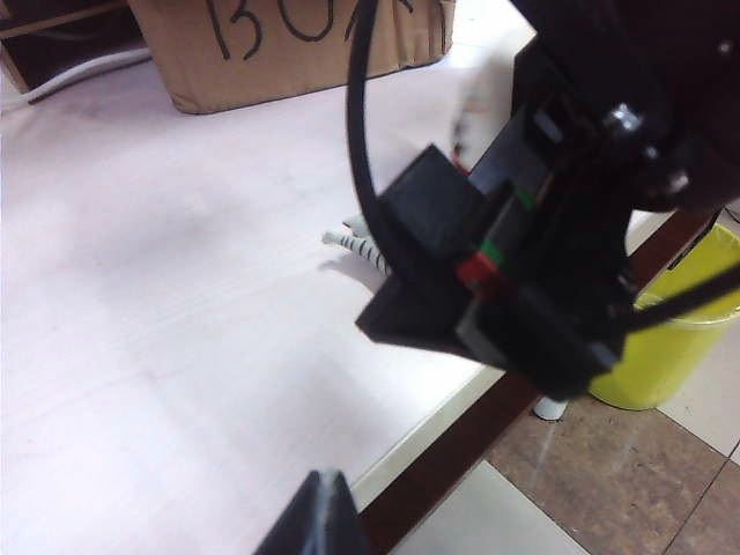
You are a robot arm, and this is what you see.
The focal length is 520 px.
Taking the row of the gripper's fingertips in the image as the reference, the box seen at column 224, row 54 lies above it.
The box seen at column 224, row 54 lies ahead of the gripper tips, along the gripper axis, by 10.6 inches.
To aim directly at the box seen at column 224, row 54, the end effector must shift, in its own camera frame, up.
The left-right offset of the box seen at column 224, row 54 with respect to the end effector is 3.3 inches left.
